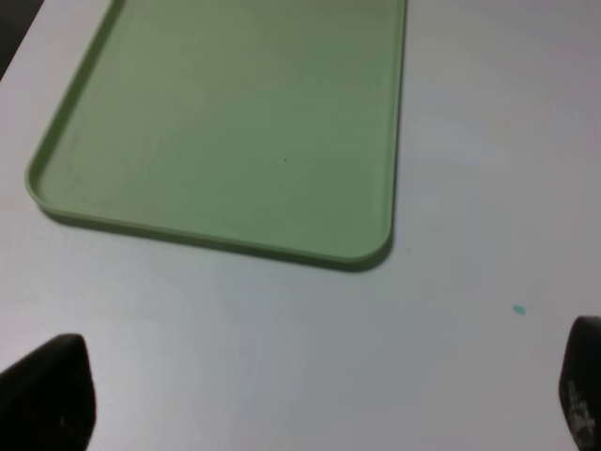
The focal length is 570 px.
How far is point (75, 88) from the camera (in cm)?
46.5
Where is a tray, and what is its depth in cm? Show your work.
Location: (236, 123)
Edge pixels: (56, 114), (397, 136)
Size in the image = sqrt((397 - 56)^2 + (136 - 114)^2) = 342 px
Real size: about 27.1 cm
Depth = focal length * real size / size in the image = 570 * 27.1 / 342 = 45.2 cm
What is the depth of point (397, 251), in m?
0.415
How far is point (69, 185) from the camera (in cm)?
41.7
